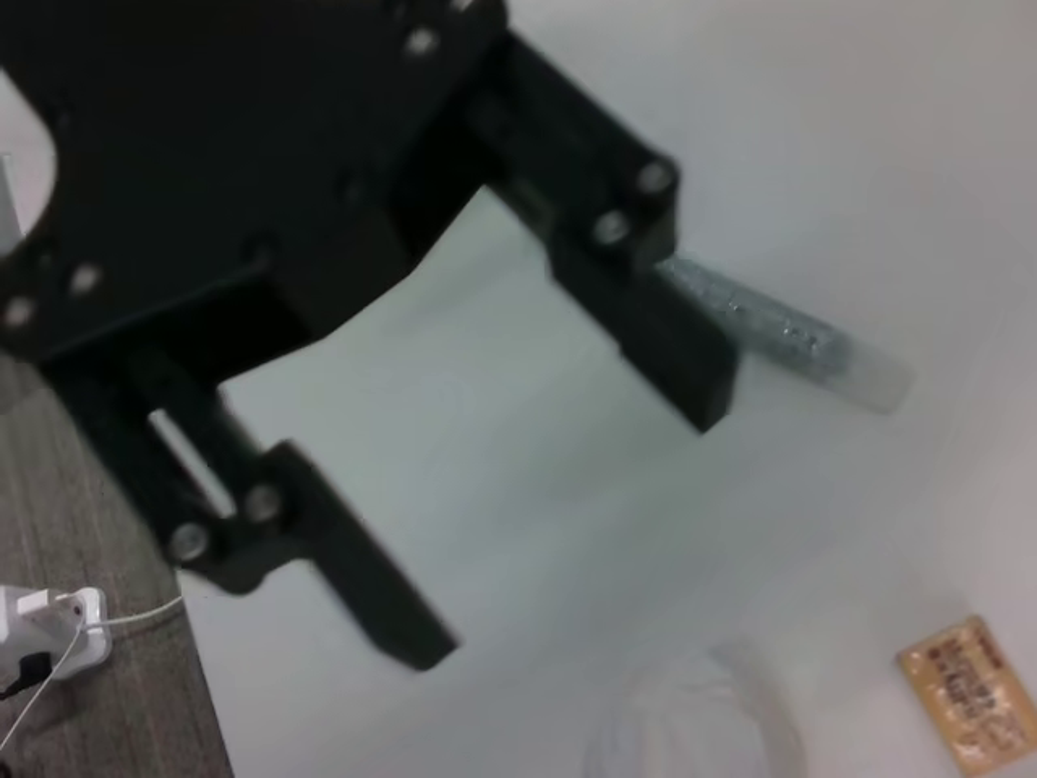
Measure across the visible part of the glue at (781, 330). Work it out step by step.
Real span ≈ 1.6 cm
Endpoints: (767, 359), (793, 308)
Span in pixels = sqrt((793 - 767)^2 + (359 - 308)^2) = 57 px
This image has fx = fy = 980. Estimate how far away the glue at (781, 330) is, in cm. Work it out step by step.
Distance from the camera = focal length * real span / span in pixels = 980 * 1.6 / 57 = 27.5 cm
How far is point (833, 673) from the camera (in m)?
0.252
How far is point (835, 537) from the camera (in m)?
0.263
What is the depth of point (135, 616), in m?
1.145
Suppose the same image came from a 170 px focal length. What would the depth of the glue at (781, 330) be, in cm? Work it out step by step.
Distance from the camera = focal length * real span / span in pixels = 170 * 1.6 / 57 = 4.8 cm
